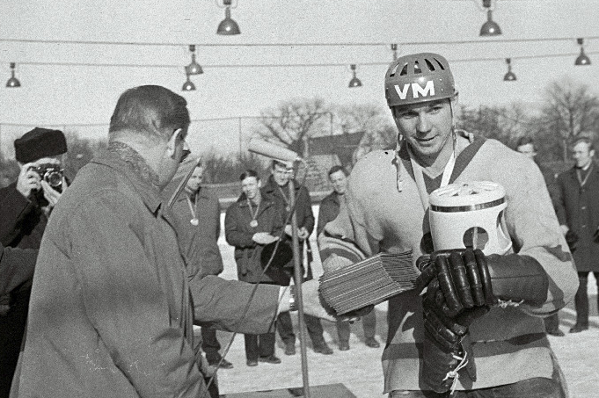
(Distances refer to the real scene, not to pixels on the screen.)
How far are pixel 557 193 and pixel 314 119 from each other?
12.9 m

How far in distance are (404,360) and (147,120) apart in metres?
1.43

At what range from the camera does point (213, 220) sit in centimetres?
913

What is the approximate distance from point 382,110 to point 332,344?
14.2 meters

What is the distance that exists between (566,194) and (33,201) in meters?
6.66

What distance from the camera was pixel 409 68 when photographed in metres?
3.46

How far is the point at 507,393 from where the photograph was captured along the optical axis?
3.32m

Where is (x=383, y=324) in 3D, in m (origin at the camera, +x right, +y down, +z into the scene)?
(1.06, 1.59, 11.03)

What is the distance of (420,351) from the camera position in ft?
11.3

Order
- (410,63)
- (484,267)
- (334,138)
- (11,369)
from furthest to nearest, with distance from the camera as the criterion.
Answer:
1. (334,138)
2. (11,369)
3. (410,63)
4. (484,267)

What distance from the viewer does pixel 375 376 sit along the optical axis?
26.8 feet

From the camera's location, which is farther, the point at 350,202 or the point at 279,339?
the point at 279,339

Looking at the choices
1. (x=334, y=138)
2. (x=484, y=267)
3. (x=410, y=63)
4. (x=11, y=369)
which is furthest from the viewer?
(x=334, y=138)

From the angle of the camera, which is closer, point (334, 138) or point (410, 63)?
point (410, 63)

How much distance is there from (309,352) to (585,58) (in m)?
17.4

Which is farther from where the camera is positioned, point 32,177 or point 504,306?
point 32,177

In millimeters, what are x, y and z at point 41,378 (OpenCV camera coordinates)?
(-796, 554, 2701)

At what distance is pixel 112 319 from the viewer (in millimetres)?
2604

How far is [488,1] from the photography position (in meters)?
17.0

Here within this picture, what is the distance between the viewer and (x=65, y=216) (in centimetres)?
269

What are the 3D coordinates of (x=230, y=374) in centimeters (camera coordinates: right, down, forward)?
(-69, 174, 863)

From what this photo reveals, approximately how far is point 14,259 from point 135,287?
6.13 ft

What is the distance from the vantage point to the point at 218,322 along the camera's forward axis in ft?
11.5
